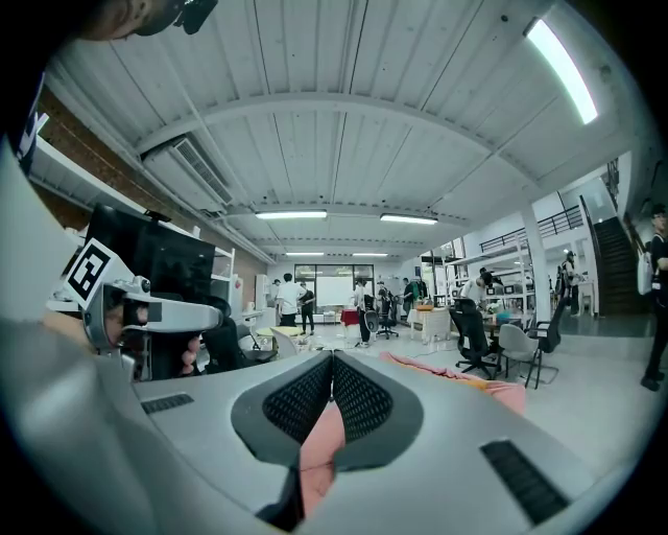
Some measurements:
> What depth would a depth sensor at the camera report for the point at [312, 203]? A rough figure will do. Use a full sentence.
From the viewpoint of this photo, the point at [312, 203] is 2.8 m away.
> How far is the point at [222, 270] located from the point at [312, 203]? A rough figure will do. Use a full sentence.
A string stretched from the point at [222, 270] to the point at [312, 203] would measure 2.0 m.
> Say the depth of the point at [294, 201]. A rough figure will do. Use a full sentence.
Relative to the camera, the point at [294, 201] sits at a depth of 2.7 m.
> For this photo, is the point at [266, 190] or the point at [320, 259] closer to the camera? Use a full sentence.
Comparing the point at [266, 190] with the point at [320, 259], the nearer to the camera is the point at [266, 190].
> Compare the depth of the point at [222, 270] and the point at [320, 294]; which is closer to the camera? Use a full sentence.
Measured from the camera, the closer of the point at [222, 270] and the point at [320, 294] is the point at [222, 270].
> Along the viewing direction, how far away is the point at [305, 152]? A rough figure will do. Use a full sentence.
The z-distance from the camera to the point at [305, 152] is 1.7 m.
